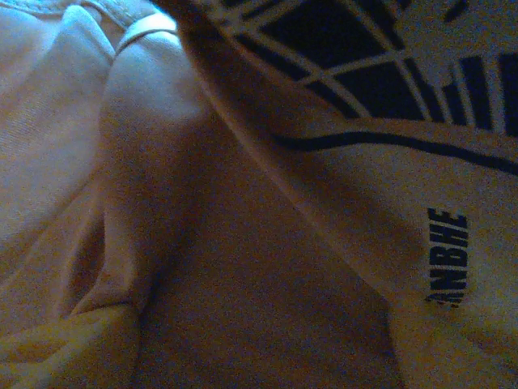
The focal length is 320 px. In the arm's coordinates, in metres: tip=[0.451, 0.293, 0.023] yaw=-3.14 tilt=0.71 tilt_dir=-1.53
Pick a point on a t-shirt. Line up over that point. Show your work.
T-shirt: at (244, 284)
Spot straight below the gripper: (263, 314)
Error right in the image ≈ -0.006 m
Error up in the image ≈ 0.008 m
Image right, in the arm's axes = (cos(yaw), sin(yaw)) = (cos(-3.14), sin(-3.14)) = (-1.000, -0.002)
Image up, in the arm's axes = (-sin(yaw), cos(yaw)) = (0.002, -1.000)
Move = error right · image right + error up · image up = -0.006 · (-1.000, -0.002) + 0.008 · (0.002, -1.000) = (0.006, -0.008) m
Goal = tip + move = (0.451, 0.293) + (0.006, -0.008) = (0.457, 0.285) m
Length of the move = √(0.006² + (-0.008)²) = 0.010 m
Lined up before the move (within 0.02 m)? 0.010 < 0.02, so yes
